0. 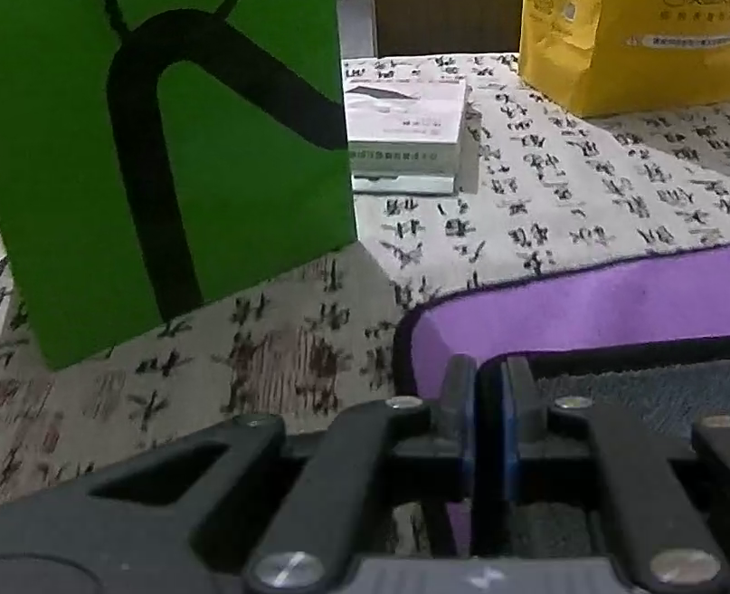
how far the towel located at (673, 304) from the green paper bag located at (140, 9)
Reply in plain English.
Approximately 257 mm.

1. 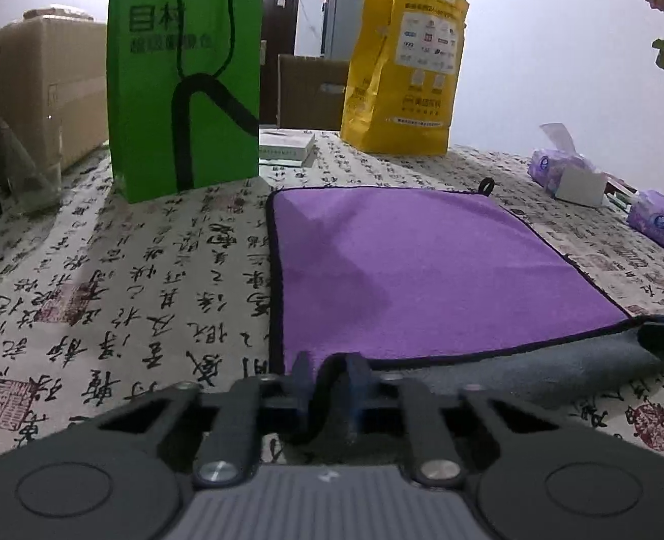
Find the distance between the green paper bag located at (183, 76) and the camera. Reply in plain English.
Approximately 340 mm.

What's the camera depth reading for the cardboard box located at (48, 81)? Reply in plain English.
331 mm or so.

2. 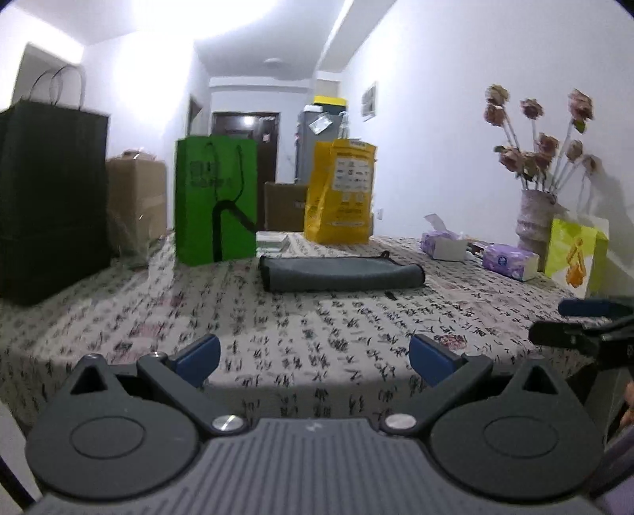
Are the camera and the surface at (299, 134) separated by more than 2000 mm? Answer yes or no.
Yes.

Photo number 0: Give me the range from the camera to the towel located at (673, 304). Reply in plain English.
Depth: 279 mm.

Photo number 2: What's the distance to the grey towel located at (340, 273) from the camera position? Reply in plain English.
512 mm from the camera.

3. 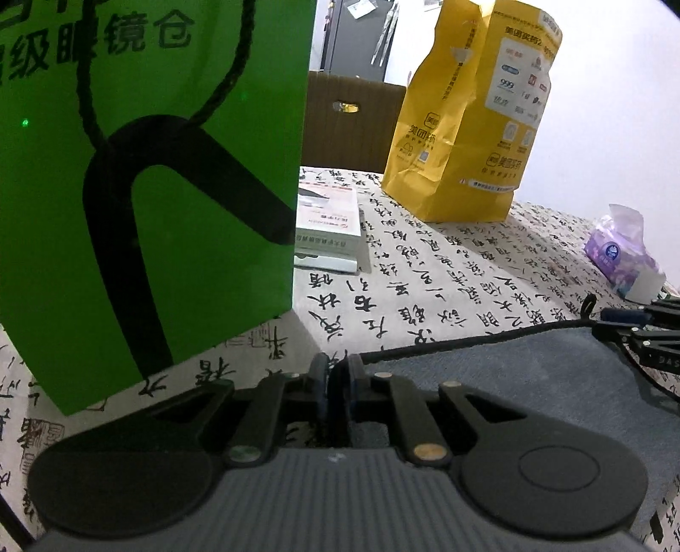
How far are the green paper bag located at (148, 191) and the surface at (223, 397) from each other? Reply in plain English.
Somewhere around 88 mm.

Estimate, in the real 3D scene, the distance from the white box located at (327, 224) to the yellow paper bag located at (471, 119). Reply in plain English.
Estimated: 205 mm.

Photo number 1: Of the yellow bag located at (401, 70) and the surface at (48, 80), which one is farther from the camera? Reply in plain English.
I think the yellow bag located at (401, 70).

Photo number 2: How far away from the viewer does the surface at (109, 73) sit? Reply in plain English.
About 2155 mm.

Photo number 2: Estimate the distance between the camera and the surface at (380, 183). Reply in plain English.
Roughly 2304 mm from the viewpoint.

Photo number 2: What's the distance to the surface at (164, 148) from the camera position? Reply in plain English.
Roughly 2641 mm.

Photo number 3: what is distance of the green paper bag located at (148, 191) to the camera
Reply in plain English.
About 110 mm from the camera.

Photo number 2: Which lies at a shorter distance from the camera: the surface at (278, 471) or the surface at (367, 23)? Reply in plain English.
The surface at (278, 471) sits closer.

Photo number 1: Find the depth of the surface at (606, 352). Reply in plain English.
That's 190 mm.

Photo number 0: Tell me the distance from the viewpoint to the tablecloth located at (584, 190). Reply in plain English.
About 382 mm from the camera.

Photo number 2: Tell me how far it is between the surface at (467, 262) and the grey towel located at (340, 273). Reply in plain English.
It's about 464 mm.

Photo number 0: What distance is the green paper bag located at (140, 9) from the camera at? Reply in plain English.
Estimated at 235 mm.

